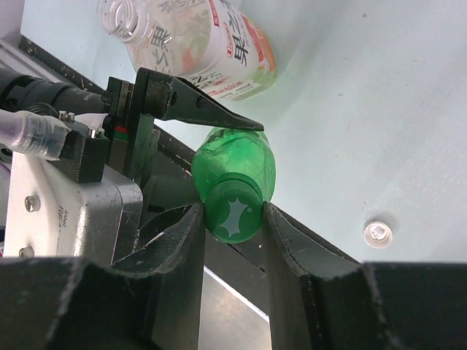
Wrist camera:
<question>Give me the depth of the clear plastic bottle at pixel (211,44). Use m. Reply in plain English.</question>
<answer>The clear plastic bottle at pixel (211,44) sits about 0.213 metres away.</answer>
